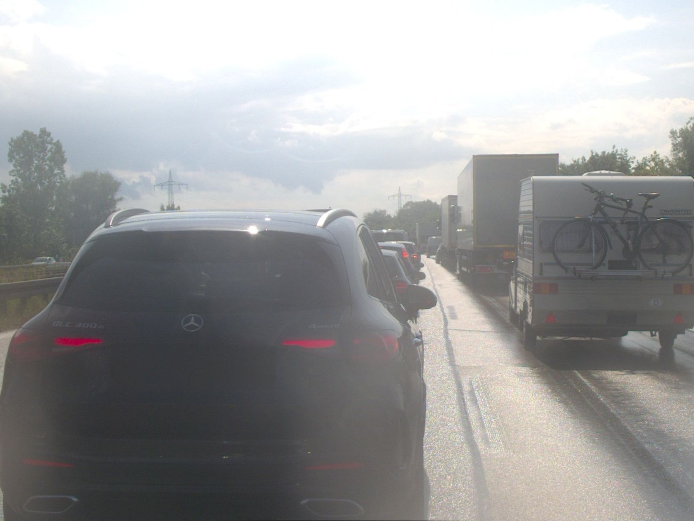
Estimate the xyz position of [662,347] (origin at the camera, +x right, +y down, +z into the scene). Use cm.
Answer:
(410, 111, 1934)

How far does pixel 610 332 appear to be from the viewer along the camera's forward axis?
19620mm

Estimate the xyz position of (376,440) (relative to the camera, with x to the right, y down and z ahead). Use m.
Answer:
(0.11, 0.70, 5.83)

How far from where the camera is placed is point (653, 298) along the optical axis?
1909 centimetres

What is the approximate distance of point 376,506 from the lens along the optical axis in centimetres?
582

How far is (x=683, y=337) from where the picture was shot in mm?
19117

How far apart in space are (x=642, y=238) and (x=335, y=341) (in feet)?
45.5

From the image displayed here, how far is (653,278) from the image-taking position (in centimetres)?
1881

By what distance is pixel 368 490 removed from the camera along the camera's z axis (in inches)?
228

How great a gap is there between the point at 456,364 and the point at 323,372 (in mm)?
12280

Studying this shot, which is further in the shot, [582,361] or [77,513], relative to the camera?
[582,361]

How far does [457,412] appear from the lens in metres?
13.0

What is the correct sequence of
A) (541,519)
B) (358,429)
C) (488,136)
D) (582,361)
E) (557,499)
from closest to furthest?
(358,429)
(541,519)
(557,499)
(582,361)
(488,136)

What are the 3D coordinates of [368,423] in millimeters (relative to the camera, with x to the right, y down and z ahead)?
(86, 637, 5846)

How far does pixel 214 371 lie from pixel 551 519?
2.92m

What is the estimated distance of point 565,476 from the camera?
969 cm

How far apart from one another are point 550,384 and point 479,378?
3.44 feet

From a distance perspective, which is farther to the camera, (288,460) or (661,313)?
(661,313)

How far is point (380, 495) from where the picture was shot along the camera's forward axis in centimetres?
582

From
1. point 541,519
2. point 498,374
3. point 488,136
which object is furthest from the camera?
point 488,136

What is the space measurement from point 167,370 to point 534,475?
4.47 metres

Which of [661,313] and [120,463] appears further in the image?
[661,313]

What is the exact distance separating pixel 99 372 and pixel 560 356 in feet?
45.2
